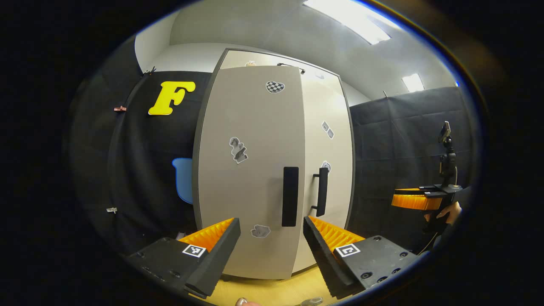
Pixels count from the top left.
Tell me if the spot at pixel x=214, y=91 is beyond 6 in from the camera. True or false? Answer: true
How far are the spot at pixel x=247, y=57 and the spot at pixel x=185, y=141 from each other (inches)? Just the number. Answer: 23.7
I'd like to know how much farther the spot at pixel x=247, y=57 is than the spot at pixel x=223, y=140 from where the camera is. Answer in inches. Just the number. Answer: 4.1
